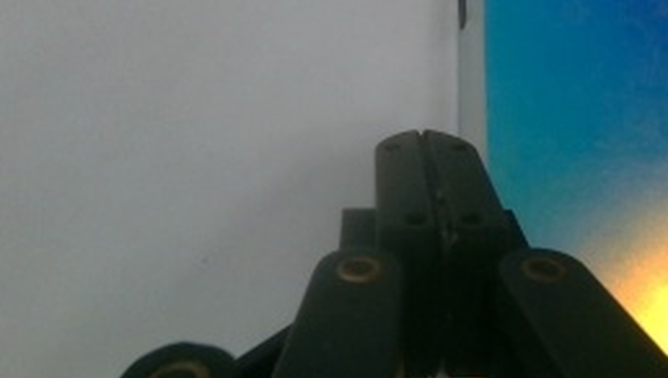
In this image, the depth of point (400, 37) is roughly 12.5 centimeters.
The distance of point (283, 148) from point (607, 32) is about 7.5 centimeters.
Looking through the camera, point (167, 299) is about 10.6 centimeters away.
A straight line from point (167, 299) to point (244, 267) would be 1.5 centimeters long.
